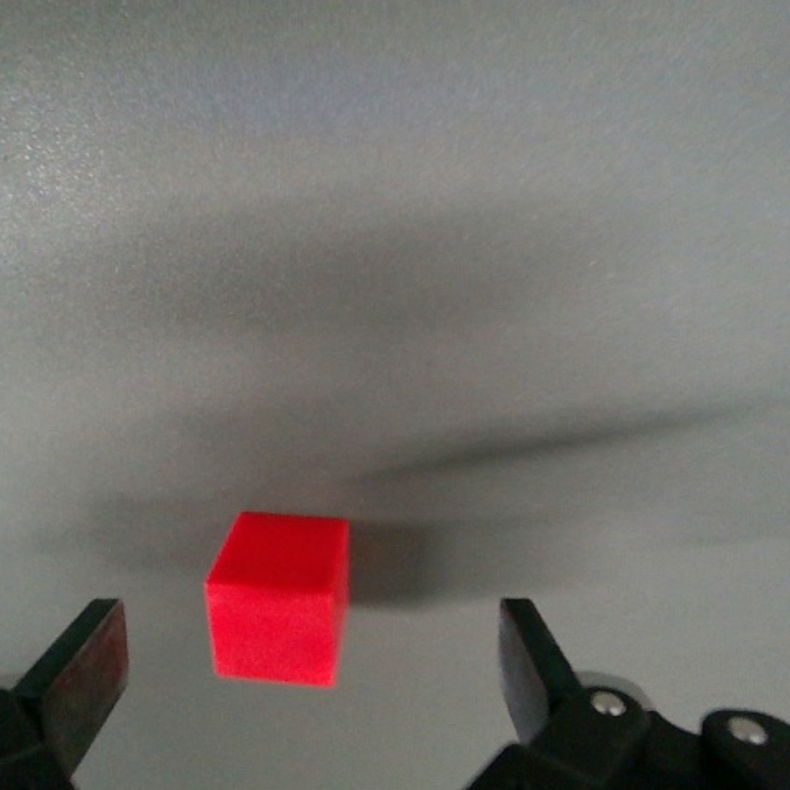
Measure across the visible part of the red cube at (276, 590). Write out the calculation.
Real span ≈ 4.7 cm
Opposite edges: (269, 680), (282, 516)
Span in the image = sqrt((282 - 269)^2 + (680 - 516)^2) = 165 px
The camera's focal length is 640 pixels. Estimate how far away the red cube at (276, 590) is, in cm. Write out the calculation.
Depth = focal length * real span / span in the image = 640 * 4.7 / 165 = 18.2 cm
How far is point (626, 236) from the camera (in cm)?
15.7
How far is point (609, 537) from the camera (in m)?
0.190
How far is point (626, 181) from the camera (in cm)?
15.2
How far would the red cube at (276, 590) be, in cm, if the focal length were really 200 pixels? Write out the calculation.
Depth = focal length * real span / span in the image = 200 * 4.7 / 165 = 5.7 cm
